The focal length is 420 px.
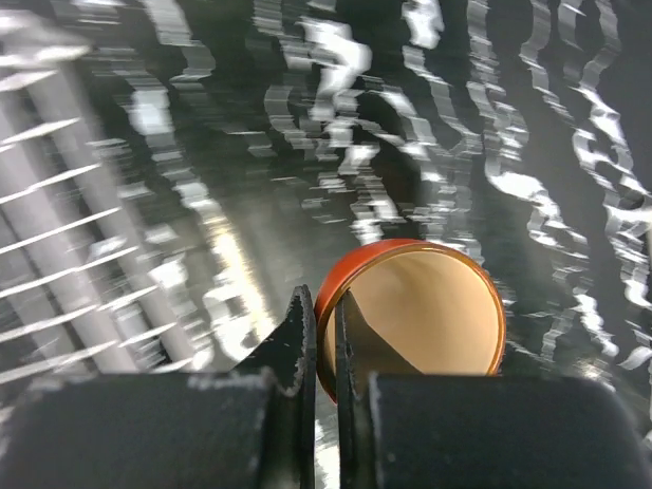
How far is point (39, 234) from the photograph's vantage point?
287 mm

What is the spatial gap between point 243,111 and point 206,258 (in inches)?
3.99

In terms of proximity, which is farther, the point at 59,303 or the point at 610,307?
the point at 59,303

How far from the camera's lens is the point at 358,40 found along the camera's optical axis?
24.2 centimetres

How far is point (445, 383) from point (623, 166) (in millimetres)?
289

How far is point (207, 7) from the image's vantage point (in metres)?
0.241

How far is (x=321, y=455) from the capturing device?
99 millimetres

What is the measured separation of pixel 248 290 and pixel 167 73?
0.149m

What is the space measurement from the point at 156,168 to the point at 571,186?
0.873ft

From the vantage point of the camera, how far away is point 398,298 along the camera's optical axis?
168 mm

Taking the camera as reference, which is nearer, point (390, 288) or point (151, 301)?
point (390, 288)

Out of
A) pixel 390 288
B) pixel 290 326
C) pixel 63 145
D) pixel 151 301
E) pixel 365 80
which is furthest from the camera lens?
pixel 151 301

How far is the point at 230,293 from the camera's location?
292 millimetres

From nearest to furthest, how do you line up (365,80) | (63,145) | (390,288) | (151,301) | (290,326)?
(290,326) < (390,288) < (365,80) < (63,145) < (151,301)

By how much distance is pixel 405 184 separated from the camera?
0.264 metres

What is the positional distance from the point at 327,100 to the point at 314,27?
0.041 meters

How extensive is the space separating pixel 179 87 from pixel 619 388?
37.1 centimetres

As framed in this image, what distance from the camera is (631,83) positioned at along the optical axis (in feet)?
0.786

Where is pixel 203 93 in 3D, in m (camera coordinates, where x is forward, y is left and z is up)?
(0.255, 0.075, 0.093)

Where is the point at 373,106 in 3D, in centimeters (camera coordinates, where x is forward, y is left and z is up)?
(25.2, -2.9, 8.4)

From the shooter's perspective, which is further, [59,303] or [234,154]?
[59,303]

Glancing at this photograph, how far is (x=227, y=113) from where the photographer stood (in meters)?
0.258

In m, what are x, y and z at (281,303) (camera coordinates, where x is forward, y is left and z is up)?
(0.293, 0.031, -0.042)
